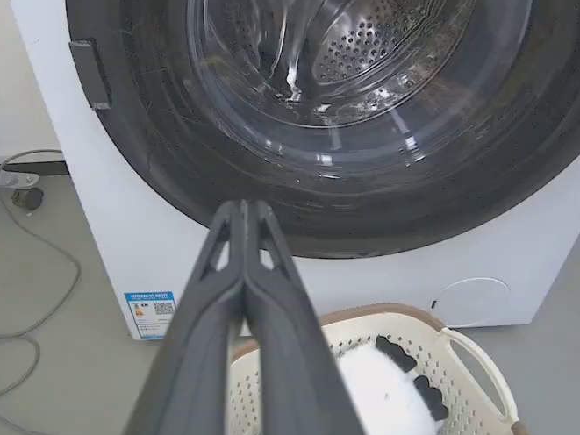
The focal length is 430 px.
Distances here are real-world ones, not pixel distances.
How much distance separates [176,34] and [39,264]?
2.190 feet

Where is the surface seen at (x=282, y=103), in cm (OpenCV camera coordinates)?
(-1.0, -12.6, 46.4)

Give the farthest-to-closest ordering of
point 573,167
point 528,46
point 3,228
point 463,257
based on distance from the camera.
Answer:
point 3,228 → point 463,257 → point 573,167 → point 528,46

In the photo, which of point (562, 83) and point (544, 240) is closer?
point (562, 83)

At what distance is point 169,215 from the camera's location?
0.49 metres

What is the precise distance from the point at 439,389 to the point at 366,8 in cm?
42.5

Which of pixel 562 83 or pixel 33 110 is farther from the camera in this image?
pixel 33 110

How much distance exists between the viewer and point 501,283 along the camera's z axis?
1.992 feet

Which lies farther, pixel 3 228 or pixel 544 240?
pixel 3 228

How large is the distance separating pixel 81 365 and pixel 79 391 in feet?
0.15

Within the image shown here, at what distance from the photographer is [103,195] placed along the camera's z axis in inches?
18.56

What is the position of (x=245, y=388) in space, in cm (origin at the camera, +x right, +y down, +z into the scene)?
(-5.6, 20.8, 52.7)

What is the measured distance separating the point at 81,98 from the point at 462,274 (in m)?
0.51

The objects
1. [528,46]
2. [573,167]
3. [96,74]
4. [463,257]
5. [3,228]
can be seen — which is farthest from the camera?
[3,228]

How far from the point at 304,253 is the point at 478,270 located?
0.25 m

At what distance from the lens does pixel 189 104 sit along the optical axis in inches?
16.14

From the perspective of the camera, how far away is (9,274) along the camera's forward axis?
81.5 cm

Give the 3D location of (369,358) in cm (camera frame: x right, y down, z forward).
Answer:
(9.4, 16.9, 53.2)

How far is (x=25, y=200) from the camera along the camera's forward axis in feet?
3.11

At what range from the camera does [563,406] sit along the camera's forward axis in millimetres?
613

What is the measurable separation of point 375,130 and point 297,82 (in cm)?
10.2

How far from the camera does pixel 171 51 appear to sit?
379 millimetres

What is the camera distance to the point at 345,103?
1.551ft
